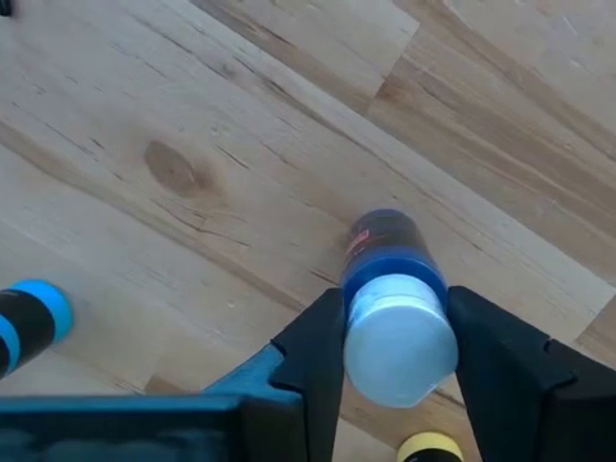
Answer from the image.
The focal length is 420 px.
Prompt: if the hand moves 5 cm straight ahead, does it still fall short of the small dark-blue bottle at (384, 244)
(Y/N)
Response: N.

